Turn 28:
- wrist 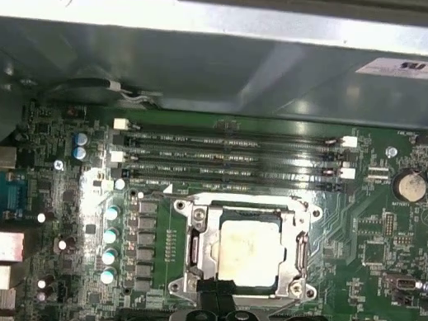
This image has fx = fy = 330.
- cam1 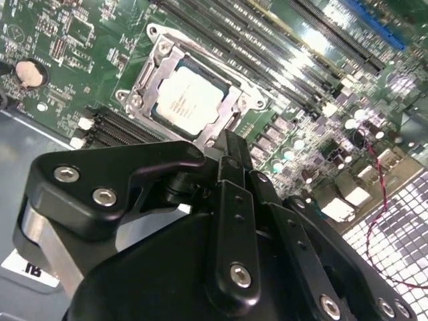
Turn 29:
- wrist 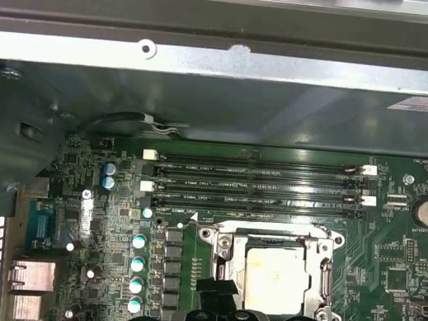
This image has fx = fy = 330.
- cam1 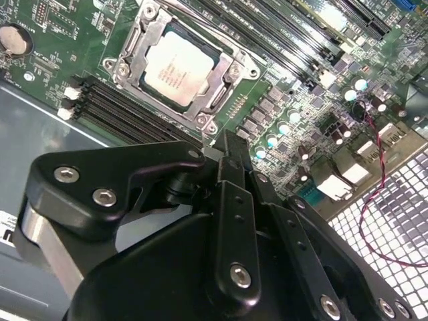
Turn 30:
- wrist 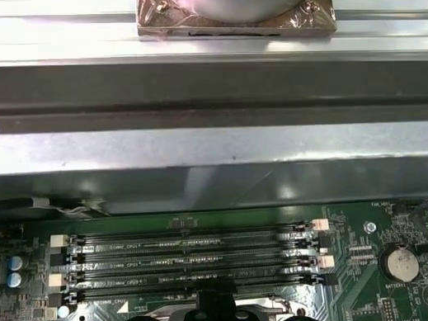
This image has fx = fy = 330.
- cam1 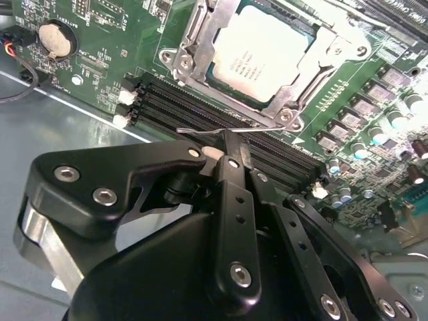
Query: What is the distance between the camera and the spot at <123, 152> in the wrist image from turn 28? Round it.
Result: 20 centimeters
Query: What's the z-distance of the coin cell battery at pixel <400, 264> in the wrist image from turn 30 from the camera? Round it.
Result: 20 centimeters
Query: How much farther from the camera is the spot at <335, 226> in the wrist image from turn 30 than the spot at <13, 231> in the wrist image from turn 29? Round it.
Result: 3 centimeters
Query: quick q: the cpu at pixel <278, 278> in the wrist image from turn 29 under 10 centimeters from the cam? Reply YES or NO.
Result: NO
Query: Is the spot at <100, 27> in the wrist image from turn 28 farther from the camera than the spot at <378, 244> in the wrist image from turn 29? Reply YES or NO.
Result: NO
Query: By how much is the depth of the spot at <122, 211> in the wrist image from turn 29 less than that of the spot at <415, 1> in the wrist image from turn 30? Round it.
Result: 8 centimeters
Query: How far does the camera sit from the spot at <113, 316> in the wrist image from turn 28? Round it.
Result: 22 centimeters
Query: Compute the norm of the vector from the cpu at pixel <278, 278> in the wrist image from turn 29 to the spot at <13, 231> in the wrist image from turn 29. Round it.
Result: 17 centimeters
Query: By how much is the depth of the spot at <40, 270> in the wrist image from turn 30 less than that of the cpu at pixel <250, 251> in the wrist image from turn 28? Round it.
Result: 4 centimeters
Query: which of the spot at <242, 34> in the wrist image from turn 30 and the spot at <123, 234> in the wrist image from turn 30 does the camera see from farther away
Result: the spot at <242, 34> in the wrist image from turn 30
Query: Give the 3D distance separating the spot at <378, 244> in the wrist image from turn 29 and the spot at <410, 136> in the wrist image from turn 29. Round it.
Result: 9 centimeters
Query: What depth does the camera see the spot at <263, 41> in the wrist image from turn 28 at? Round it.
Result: 8 centimeters
